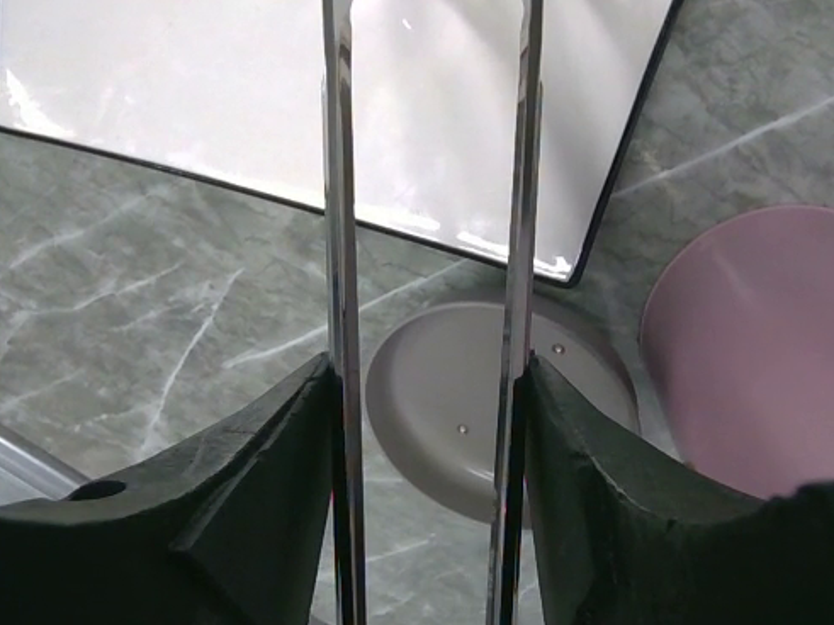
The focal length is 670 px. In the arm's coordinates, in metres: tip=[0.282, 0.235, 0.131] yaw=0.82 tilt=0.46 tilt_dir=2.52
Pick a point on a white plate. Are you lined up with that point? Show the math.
White plate: pixel (158, 41)
Spot straight below the gripper: (459, 222)
Gap right in the image ≈ -0.102 m
Gap up in the image ≈ 0.062 m
Image right, in the arm's axes = (cos(yaw), sin(yaw)) = (cos(0.82), sin(0.82)) = (0.682, 0.731)
Image up, in the arm's axes = (-sin(yaw), cos(yaw)) = (-0.731, 0.682)
Move = gap right * image right + gap up * image up = -0.102 * (0.682, 0.731) + 0.062 * (-0.731, 0.682) = (-0.115, -0.032) m
New position = tip + move = (0.282, 0.235) + (-0.115, -0.032) = (0.167, 0.203) m
Length of the move = sqrt((-0.115)^2 + (-0.032)^2) = 0.119 m
Lined up (within 0.02 m)? 0.119 >= 0.02, so no
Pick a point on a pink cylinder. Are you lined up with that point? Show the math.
Pink cylinder: pixel (811, 355)
Spot straight below the gripper: (459, 222)
Gap right in the image ≈ 0.097 m
Gap up in the image ≈ -0.010 m
Image right, in the arm's axes = (cos(yaw), sin(yaw)) = (cos(0.82), sin(0.82)) = (0.682, 0.731)
Image up, in the arm's axes = (-sin(yaw), cos(yaw)) = (-0.731, 0.682)
Move = gap right * image right + gap up * image up = 0.097 * (0.682, 0.731) + (-0.010) * (-0.731, 0.682) = (0.073, 0.064) m
New position = tip + move = (0.282, 0.235) + (0.073, 0.064) = (0.355, 0.299) m
Length of the move = sqrt(0.073^2 + 0.064^2) = 0.097 m
Lined up (within 0.02 m)? 0.097 >= 0.02, so no
